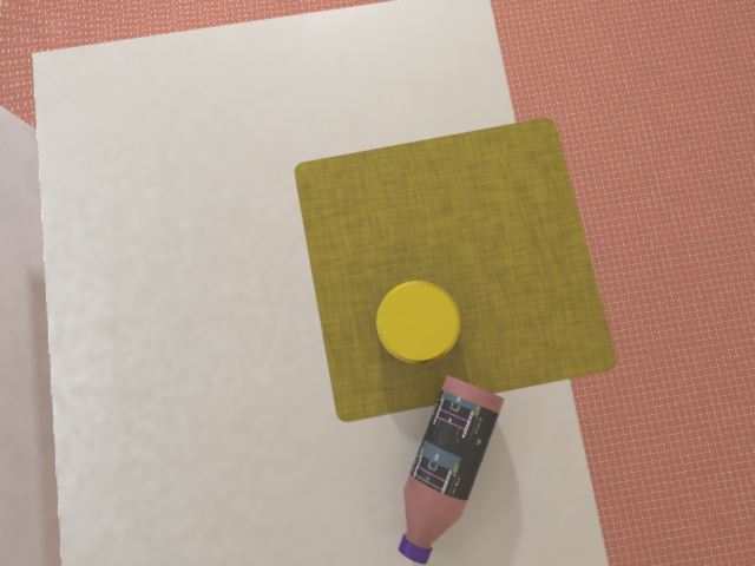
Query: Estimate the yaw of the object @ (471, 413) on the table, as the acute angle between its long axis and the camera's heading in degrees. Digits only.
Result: 24
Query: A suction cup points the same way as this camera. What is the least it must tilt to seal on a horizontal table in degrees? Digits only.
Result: 9
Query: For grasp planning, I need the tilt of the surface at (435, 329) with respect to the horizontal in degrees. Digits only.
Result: 0
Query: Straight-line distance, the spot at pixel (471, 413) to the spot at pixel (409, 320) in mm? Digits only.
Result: 107
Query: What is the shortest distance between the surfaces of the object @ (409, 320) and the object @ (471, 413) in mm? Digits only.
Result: 18
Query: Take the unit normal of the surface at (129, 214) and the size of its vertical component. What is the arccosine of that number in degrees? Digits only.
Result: 0
